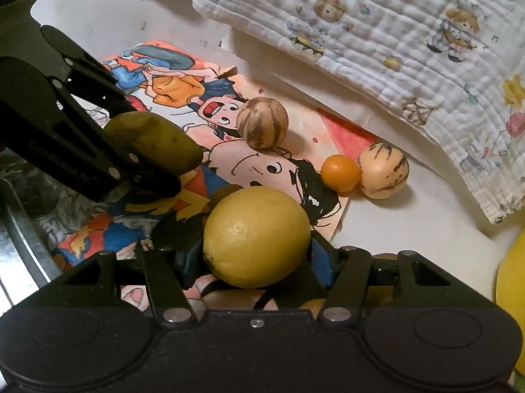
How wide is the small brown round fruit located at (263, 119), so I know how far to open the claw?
4.8 centimeters

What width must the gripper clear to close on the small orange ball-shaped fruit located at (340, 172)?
3.5 centimeters

